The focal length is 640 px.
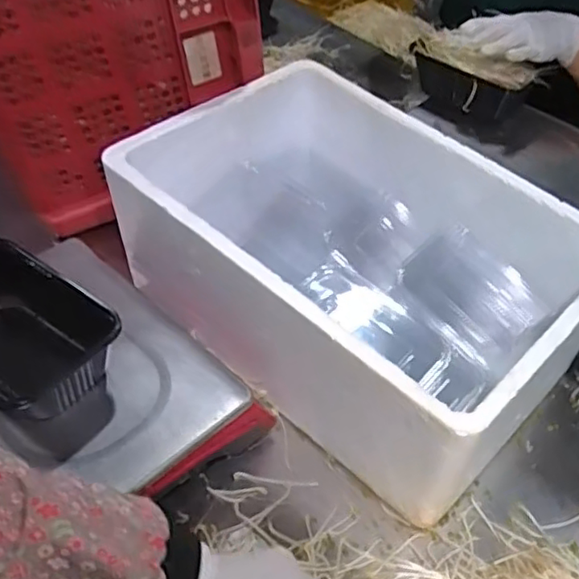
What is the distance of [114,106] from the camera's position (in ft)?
2.687

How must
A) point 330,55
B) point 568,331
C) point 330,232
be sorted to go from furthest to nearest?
point 330,55, point 330,232, point 568,331

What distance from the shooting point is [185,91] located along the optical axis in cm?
84.7

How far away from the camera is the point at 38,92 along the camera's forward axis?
76.0cm

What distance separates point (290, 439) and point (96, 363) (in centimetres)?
22.0

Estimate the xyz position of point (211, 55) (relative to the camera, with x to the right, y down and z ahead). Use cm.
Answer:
(-9.3, -28.5, 82.1)

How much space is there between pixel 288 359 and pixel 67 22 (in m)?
0.424

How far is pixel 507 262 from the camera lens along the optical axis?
715 millimetres

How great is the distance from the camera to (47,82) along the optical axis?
29.73 inches

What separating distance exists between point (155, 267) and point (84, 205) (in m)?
0.195

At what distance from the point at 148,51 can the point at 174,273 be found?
27.2 centimetres

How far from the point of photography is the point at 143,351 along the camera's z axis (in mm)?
636

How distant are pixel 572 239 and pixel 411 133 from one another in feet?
0.751

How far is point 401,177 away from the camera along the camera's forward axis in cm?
78.9

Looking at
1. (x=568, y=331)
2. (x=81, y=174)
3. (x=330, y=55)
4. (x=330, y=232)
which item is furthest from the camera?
(x=330, y=55)

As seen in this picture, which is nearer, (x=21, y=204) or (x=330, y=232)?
(x=330, y=232)

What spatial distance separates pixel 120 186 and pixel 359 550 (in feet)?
1.449

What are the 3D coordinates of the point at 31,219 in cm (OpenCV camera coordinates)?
(-32.9, -8.7, 87.6)

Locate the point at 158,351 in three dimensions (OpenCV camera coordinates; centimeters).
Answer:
(-12.5, 6.2, 63.5)

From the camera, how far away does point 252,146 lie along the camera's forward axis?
0.816 m

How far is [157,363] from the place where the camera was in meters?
0.631

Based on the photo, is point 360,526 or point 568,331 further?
point 360,526

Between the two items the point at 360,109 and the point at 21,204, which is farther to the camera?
the point at 21,204
